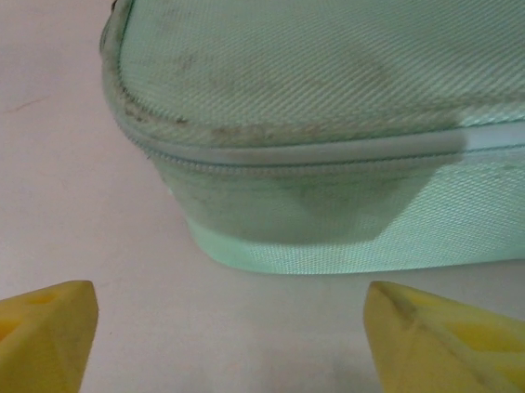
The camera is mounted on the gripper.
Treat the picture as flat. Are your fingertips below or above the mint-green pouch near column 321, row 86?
below
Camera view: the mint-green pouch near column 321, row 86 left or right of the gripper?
right
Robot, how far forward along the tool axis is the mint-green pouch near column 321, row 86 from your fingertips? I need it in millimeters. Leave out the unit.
21
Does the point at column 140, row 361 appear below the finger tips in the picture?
yes
